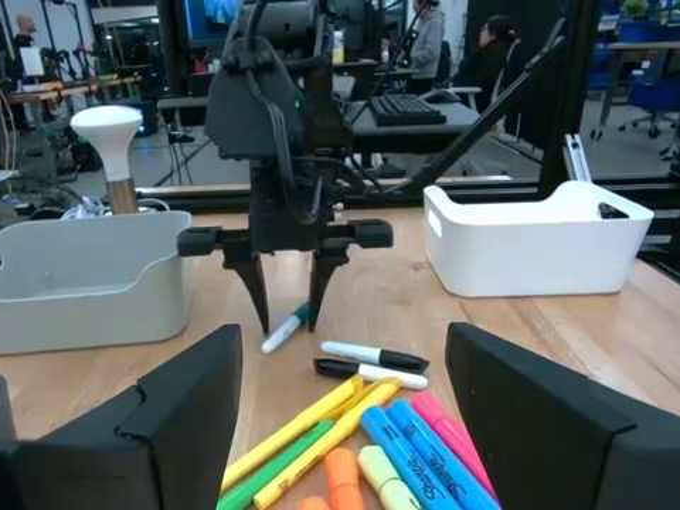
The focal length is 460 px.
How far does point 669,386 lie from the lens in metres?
0.35

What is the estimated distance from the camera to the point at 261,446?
28.3cm

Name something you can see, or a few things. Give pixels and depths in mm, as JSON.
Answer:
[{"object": "table", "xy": [373, 284], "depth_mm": 503}]

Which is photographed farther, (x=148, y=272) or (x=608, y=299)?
(x=608, y=299)

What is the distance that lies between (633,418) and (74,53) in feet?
14.34

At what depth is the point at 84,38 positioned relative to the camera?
3543 mm

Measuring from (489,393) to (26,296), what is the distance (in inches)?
20.43

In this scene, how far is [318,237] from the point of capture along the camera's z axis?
343 millimetres

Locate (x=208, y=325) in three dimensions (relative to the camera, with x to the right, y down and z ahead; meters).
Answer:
(-0.125, 0.067, 0.427)

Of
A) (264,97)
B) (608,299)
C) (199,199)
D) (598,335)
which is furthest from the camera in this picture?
(199,199)

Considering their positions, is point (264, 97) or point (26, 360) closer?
point (264, 97)

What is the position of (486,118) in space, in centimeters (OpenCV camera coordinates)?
(22.2, -21.0, 72.6)

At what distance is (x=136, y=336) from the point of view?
0.39 meters

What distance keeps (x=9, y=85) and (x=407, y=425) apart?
3723mm

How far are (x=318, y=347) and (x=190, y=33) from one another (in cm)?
98.0

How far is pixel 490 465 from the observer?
0.09m

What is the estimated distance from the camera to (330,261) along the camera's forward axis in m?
0.39

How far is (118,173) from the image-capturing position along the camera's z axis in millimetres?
624
